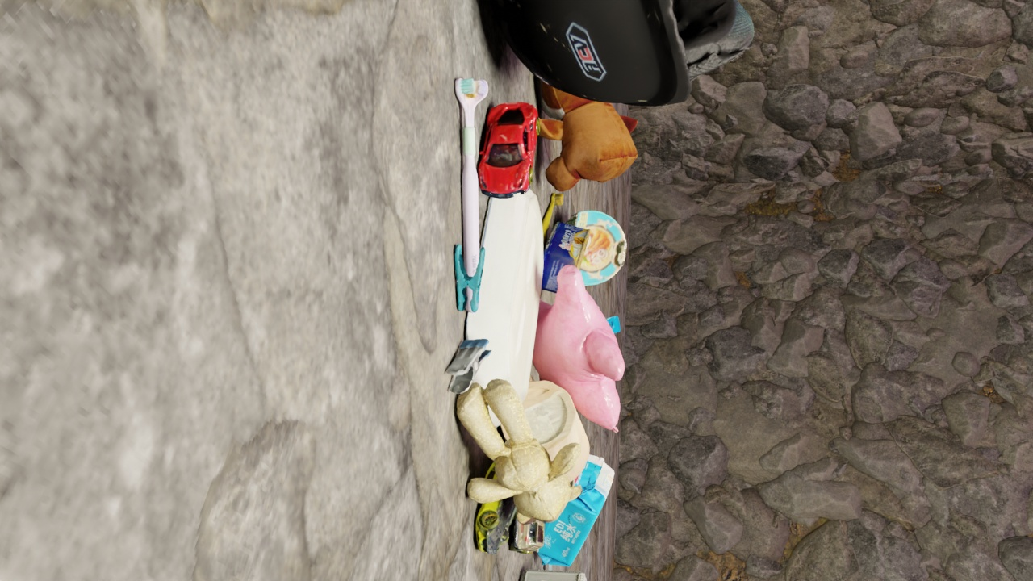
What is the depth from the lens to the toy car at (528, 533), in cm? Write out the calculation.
Opposite edges: (519, 514), (519, 552)
True size across the line of sight ≈ 4.4 cm
Size in the image = 552 − 514 = 38 px
Focal length ≈ 740 px
Depth = focal length × true size ÷ size in the image = 740 × 4.4 ÷ 38 = 85.7 cm
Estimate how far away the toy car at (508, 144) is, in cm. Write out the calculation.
Opposite edges: (515, 102), (500, 198)
True size across the line of sight ≈ 8.7 cm
Size in the image = √((515 − 500)² + (198 − 102)²) = 97 px
Depth = focal length × true size ÷ size in the image = 740 × 8.7 ÷ 97 = 66.4 cm
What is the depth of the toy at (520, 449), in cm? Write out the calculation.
Opposite edges: (471, 386), (555, 520)
True size across the line of sight ≈ 13.4 cm
Size in the image = √((555 − 471)² + (520 − 386)²) = 158 px
Depth = focal length × true size ÷ size in the image = 740 × 13.4 ÷ 158 = 62.8 cm
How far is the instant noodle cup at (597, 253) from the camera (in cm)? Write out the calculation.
Opposite edges: (586, 210), (603, 283)
True size across the line of sight ≈ 11.6 cm
Size in the image = √((603 − 586)² + (283 − 210)²) = 75 px
Depth = focal length × true size ÷ size in the image = 740 × 11.6 ÷ 75 = 114.5 cm
